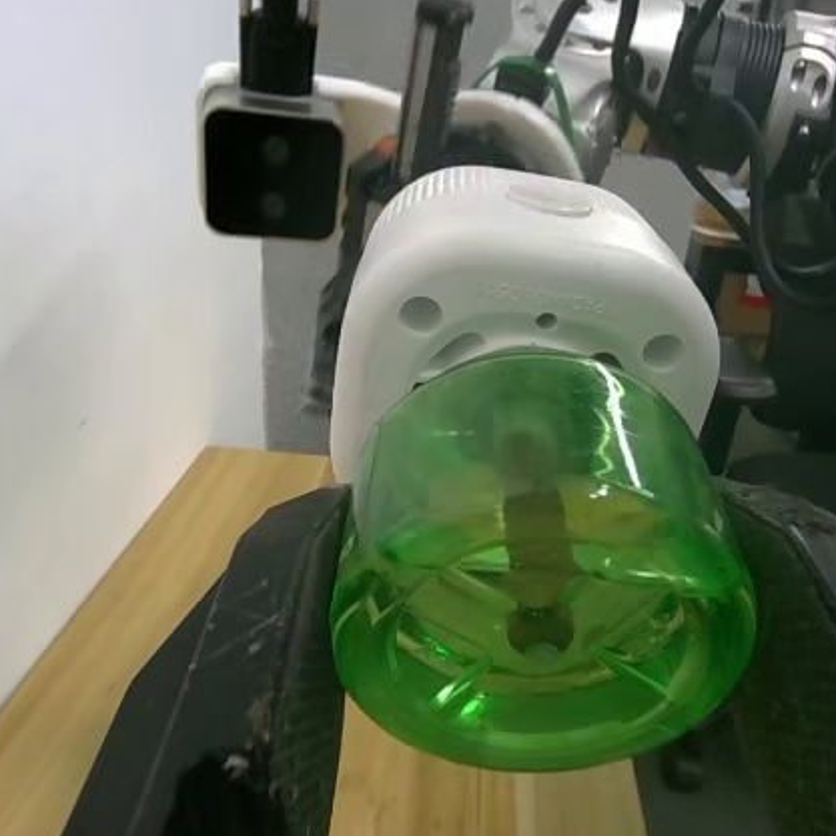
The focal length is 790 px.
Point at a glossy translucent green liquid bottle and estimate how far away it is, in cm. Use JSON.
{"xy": [544, 610], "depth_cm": 7.7}
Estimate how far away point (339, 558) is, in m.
0.080
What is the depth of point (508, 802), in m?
0.325
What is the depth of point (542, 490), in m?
0.075
